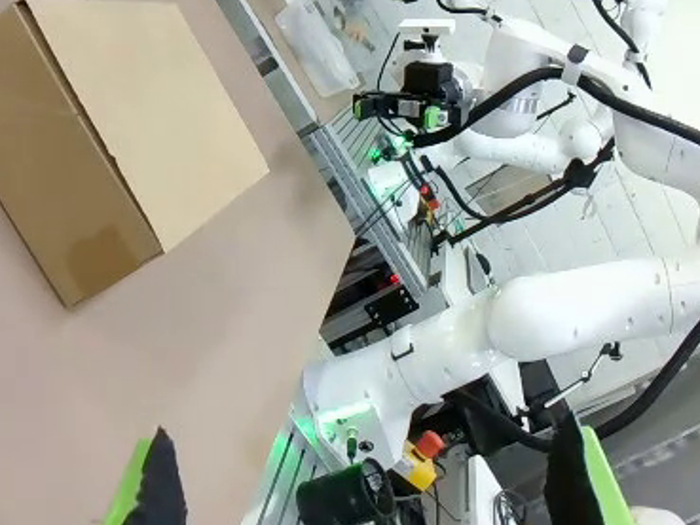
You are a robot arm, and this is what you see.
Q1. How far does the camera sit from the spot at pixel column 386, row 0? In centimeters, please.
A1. 323.8

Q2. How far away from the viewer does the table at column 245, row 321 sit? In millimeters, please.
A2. 641

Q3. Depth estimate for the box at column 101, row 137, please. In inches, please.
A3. 14.9

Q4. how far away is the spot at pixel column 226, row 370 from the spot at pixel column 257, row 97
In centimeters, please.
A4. 51.5

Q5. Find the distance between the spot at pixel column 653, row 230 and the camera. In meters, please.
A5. 3.547

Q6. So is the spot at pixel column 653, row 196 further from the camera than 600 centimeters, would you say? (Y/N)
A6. N.

